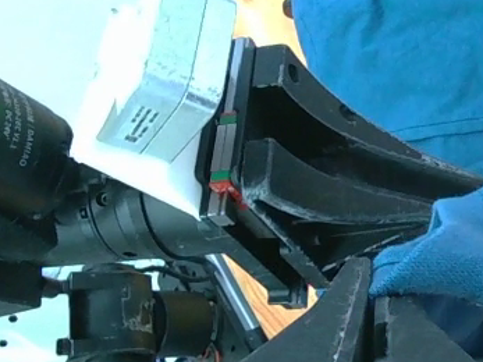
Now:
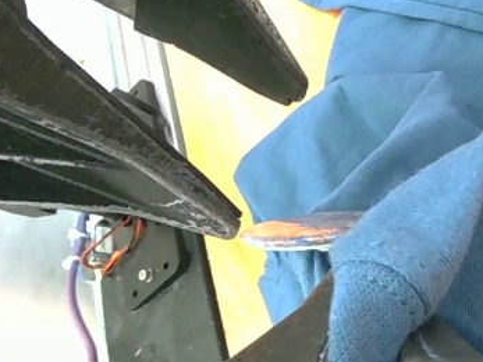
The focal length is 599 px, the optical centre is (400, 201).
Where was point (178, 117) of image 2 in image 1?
[224, 260]
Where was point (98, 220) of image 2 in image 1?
[174, 360]
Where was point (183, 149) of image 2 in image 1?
[236, 285]
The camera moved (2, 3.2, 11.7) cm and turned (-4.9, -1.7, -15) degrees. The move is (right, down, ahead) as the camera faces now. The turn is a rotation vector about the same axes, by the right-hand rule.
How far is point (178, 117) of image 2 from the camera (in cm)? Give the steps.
Same point in image 1: (224, 260)
Lens distortion: small
With the camera's turn undone = (224, 260) rotated by (4.9, 1.7, 15) degrees = (241, 164)
Disparity in x = 241 - 178 = 63 px
Pixels from centre = 241 - 400 = -159 px
Depth = (focal length * move right - pixels from centre * move ahead) / disparity = (599 * 2 - (-159) * 11.7) / 63 = (1198 - (-1860.3)) / 63 = 3058.3 / 63 = 48.5 cm
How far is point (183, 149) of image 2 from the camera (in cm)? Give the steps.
Same point in image 1: (236, 285)
Lens distortion: small
With the camera's turn undone = (236, 285) rotated by (4.9, 1.7, 15) degrees = (246, 191)
Disparity in x = 246 - 183 = 63 px
Pixels from centre = 246 - 400 = -154 px
Depth = (focal length * move right - pixels from centre * move ahead) / disparity = (599 * 2 - (-154) * 11.7) / 63 = (1198 - (-1801.8)) / 63 = 2999.8 / 63 = 47.6 cm
